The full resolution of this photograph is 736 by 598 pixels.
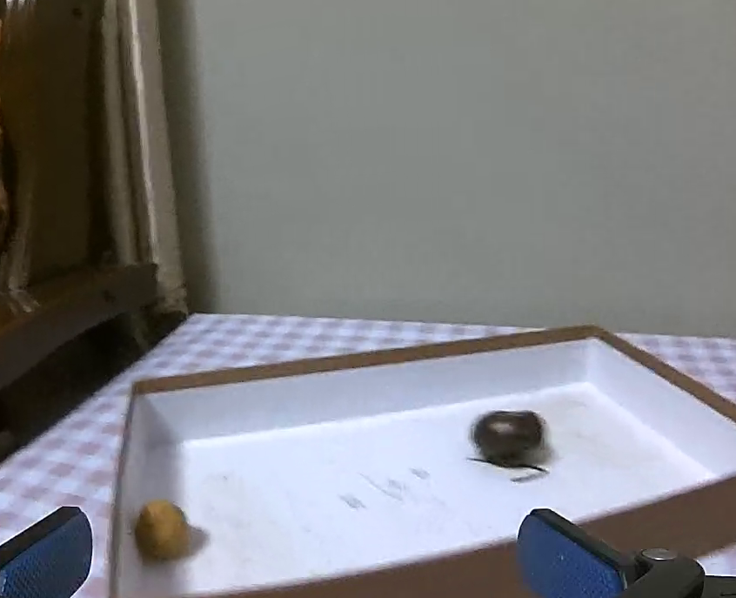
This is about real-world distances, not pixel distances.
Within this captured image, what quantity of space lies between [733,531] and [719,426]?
8.1 centimetres

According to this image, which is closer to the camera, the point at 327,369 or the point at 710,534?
the point at 710,534

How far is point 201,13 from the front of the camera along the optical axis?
0.644 metres

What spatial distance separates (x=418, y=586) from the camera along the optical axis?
8.59 inches

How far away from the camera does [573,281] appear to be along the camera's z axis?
0.623 m

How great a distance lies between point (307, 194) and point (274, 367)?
305 mm

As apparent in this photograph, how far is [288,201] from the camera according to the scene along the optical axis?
677 mm

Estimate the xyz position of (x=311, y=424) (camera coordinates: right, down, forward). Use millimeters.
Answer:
(-36, 81, 414)

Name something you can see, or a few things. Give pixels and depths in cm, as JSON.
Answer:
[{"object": "shallow box", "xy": [733, 452], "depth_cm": 32.2}, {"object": "dark fruit", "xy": [509, 435], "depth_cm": 34.9}]

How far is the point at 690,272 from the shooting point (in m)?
0.589

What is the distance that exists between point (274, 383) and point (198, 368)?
0.484ft

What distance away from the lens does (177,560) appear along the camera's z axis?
280 mm

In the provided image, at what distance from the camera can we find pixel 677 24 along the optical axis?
53.3 centimetres

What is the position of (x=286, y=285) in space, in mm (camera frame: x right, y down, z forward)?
(-88, -14, 703)

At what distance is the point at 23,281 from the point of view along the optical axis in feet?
1.729

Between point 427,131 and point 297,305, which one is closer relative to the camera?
point 427,131

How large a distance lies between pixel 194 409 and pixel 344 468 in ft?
0.343

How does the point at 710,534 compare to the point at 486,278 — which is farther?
the point at 486,278
